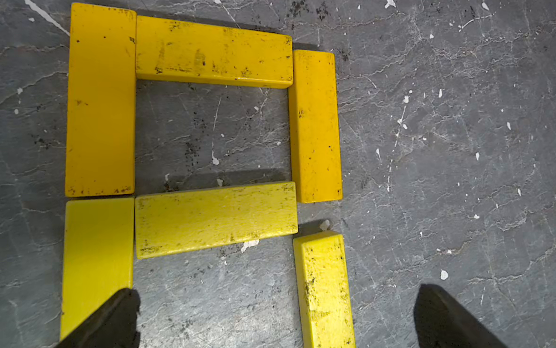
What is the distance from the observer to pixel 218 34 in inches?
6.91

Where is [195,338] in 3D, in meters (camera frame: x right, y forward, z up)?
(-0.046, 0.190, -0.084)

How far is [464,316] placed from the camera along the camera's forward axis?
3.29 inches

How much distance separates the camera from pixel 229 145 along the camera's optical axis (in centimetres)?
19.4

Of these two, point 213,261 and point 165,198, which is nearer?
point 165,198

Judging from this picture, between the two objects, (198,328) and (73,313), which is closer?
(73,313)

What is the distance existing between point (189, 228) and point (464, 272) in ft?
0.729

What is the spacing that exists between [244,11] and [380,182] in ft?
0.483

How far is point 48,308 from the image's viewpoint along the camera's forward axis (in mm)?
164

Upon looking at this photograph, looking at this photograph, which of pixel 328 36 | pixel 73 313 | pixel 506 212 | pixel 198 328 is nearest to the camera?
pixel 73 313

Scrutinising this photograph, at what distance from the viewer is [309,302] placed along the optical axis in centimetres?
20.0

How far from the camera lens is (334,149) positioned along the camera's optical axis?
20.4 centimetres

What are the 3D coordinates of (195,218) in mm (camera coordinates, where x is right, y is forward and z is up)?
(-44, 174, -21)

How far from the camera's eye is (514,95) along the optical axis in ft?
0.955

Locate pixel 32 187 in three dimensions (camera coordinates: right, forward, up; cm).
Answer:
(-12.1, 15.9, -0.5)

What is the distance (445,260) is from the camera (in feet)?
0.847

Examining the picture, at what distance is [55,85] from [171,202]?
0.082 m

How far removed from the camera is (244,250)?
0.653ft

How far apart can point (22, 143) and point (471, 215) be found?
1.024 feet

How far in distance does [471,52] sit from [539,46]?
0.329 ft

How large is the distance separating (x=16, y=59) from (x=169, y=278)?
13.2 centimetres

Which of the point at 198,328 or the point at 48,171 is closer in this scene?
the point at 48,171

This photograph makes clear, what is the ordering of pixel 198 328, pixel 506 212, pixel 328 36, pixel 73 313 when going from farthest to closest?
pixel 506 212
pixel 328 36
pixel 198 328
pixel 73 313
